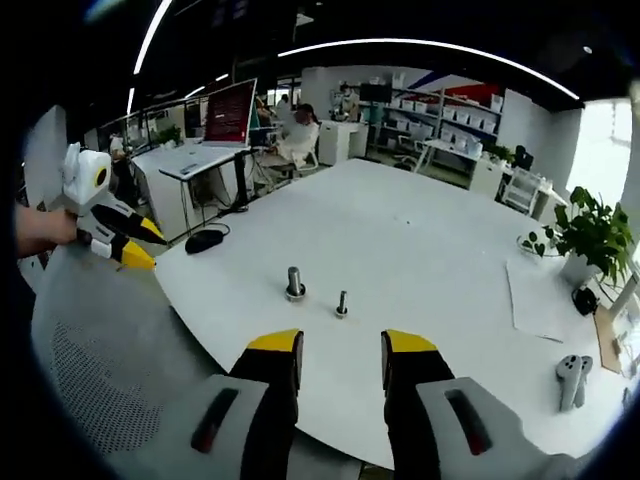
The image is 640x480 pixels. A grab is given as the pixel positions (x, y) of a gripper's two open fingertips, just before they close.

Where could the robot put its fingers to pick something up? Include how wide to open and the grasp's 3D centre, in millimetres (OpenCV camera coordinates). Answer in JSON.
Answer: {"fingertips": [[280, 288], [309, 278]], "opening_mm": 54, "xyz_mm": [-66, 77, 350]}

